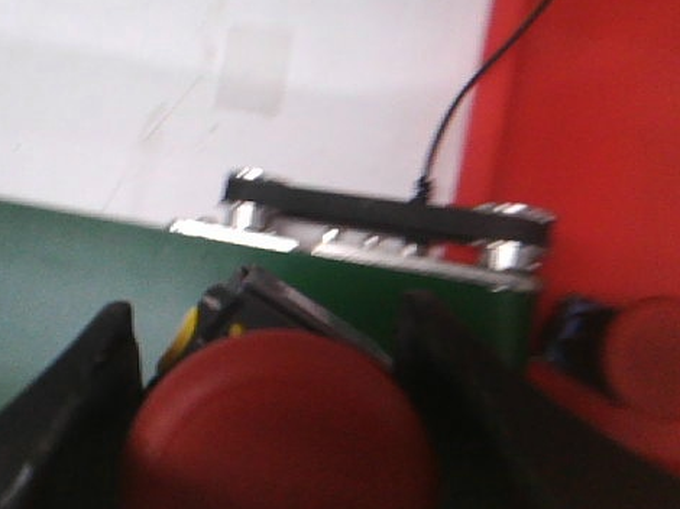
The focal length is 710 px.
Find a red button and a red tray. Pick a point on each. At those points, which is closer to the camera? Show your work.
Red button: pixel (279, 444), depth: about 8.5 cm
Red tray: pixel (612, 119), depth: about 30.9 cm
Comparison: 8.5 < 30.9
Closer to the camera: red button
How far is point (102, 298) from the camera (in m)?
0.24
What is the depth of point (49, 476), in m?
0.07
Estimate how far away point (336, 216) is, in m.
0.25
